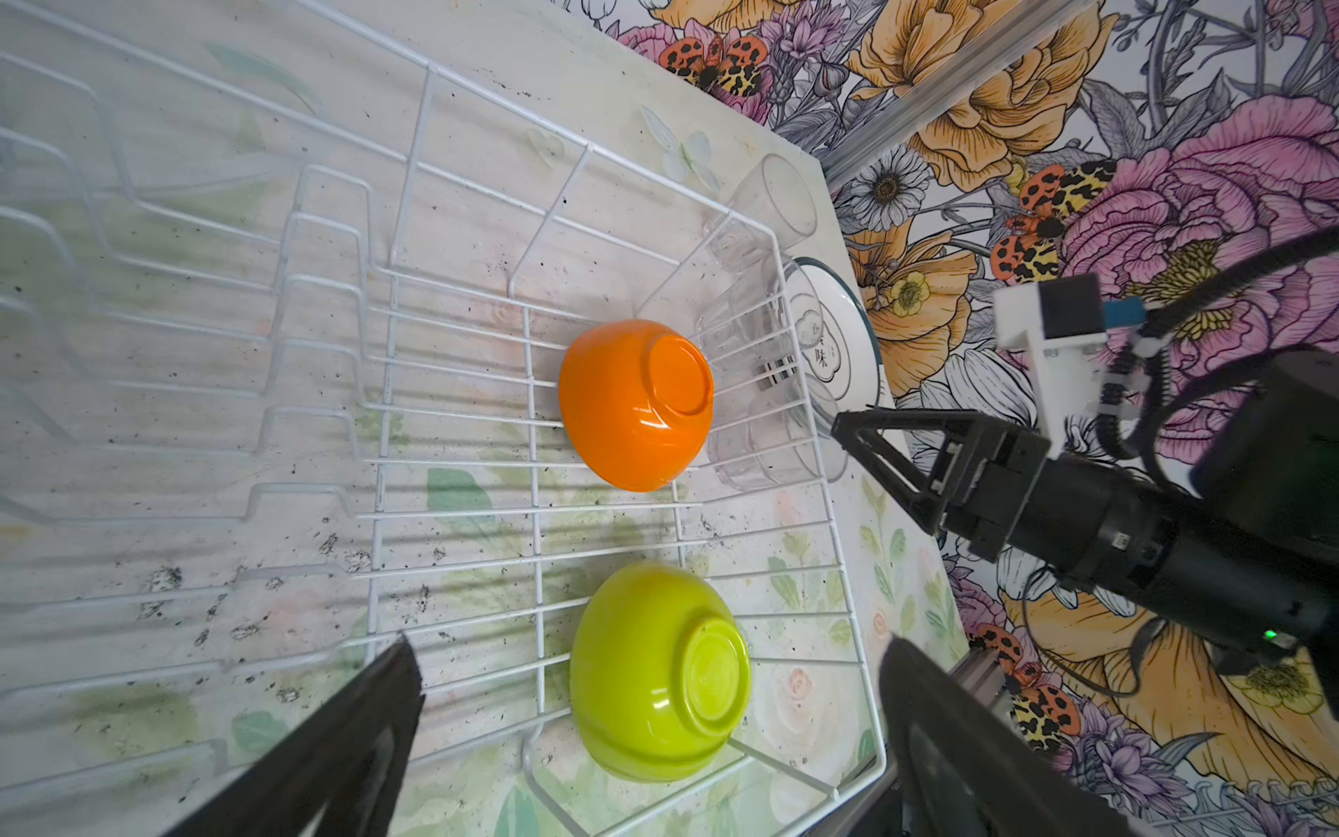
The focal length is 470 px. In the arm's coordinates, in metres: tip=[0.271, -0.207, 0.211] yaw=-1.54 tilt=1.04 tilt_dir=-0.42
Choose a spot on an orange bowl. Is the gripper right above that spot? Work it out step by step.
Orange bowl: pixel (634, 379)
Going straight down, the gripper lands at: (410, 649)
Gap right in the image ~ 0.085 m
Gap up in the image ~ 0.140 m
Image right, in the arm's axes = (cos(yaw), sin(yaw)) = (cos(-1.54), sin(-1.54)) = (0.031, -1.000)
Image up, in the arm's axes = (-sin(yaw), cos(yaw)) = (1.000, 0.031)
Move = gap right * image right + gap up * image up = 0.085 * (0.031, -1.000) + 0.140 * (1.000, 0.031) = (0.143, -0.081) m
New position = tip + move = (0.271, -0.207) + (0.143, -0.081) = (0.414, -0.288) m
Length of the move = sqrt(0.143**2 + (-0.081)**2) = 0.164 m
Lined up (within 0.02 m)? 0.164 >= 0.02, so no
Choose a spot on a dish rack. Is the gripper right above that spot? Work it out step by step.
Dish rack: pixel (295, 472)
Going straight down, the gripper lands at: (410, 649)
Gap right in the image ~ -0.068 m
Gap up in the image ~ 0.075 m
Image right, in the arm's axes = (cos(yaw), sin(yaw)) = (cos(-1.54), sin(-1.54)) = (0.031, -1.000)
Image up, in the arm's axes = (-sin(yaw), cos(yaw)) = (1.000, 0.031)
Move = gap right * image right + gap up * image up = -0.068 * (0.031, -1.000) + 0.075 * (1.000, 0.031) = (0.073, 0.070) m
New position = tip + move = (0.271, -0.207) + (0.073, 0.070) = (0.344, -0.137) m
Length of the move = sqrt(0.073**2 + 0.070**2) = 0.101 m
Lined up (within 0.02 m)? 0.101 >= 0.02, so no
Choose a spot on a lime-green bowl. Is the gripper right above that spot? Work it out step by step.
Lime-green bowl: pixel (657, 664)
Going straight down, the gripper lands at: (410, 649)
Gap right in the image ~ 0.106 m
Gap up in the image ~ -0.007 m
Image right, in the arm's axes = (cos(yaw), sin(yaw)) = (cos(-1.54), sin(-1.54)) = (0.031, -1.000)
Image up, in the arm's axes = (-sin(yaw), cos(yaw)) = (1.000, 0.031)
Move = gap right * image right + gap up * image up = 0.106 * (0.031, -1.000) + (-0.007) * (1.000, 0.031) = (-0.004, -0.106) m
New position = tip + move = (0.271, -0.207) + (-0.004, -0.106) = (0.267, -0.313) m
Length of the move = sqrt((-0.004)**2 + (-0.106)**2) = 0.106 m
Lined up (within 0.02 m)? 0.106 >= 0.02, so no
